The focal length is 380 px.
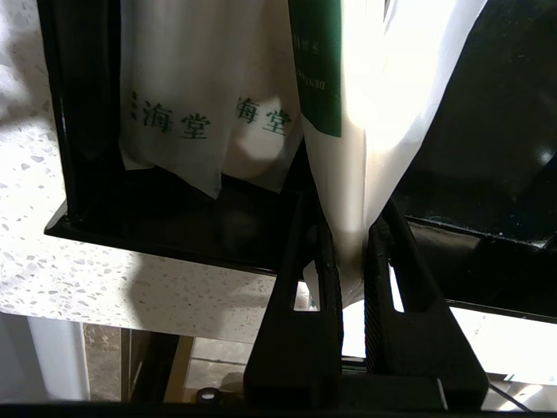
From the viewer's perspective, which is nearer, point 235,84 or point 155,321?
point 235,84

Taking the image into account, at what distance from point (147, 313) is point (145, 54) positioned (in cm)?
15.6

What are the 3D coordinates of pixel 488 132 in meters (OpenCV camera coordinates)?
(0.087, -0.032, 0.150)

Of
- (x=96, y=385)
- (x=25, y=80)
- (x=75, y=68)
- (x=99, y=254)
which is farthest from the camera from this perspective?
(x=96, y=385)

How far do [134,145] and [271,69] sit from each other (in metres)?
0.054

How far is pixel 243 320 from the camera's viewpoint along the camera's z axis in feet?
0.763

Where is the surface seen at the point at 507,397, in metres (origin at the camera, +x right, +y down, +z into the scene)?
(0.275, 0.226, 0.424)

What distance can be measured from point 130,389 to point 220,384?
108.5 centimetres

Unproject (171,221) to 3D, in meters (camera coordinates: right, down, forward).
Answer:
(-0.038, 0.005, 0.139)

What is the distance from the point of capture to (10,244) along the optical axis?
0.630 ft

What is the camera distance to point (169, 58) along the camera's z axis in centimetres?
11.9

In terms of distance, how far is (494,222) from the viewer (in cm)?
17.9

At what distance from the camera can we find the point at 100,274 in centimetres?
20.6

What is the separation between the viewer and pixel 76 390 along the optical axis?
29.90 inches

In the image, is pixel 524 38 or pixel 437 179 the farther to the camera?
pixel 437 179

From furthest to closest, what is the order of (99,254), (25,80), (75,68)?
(99,254) → (25,80) → (75,68)

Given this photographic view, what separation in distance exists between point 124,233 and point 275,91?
2.75 inches

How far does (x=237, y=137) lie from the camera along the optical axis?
0.145 metres

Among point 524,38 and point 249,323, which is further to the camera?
point 249,323

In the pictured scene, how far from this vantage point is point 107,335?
674 mm

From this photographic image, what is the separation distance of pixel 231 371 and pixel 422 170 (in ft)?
5.982

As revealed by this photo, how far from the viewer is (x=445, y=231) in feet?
0.595

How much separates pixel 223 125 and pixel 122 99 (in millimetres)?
33
